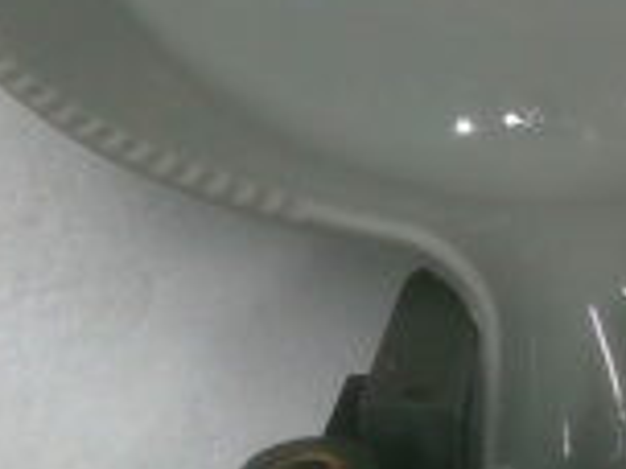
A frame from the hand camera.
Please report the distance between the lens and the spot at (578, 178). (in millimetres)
approx. 115 millimetres
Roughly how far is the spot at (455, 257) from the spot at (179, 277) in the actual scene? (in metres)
approx. 0.050 metres
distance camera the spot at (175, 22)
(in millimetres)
approx. 133 millimetres
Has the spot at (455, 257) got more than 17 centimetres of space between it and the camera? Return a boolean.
false
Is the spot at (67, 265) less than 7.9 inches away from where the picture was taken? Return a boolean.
true
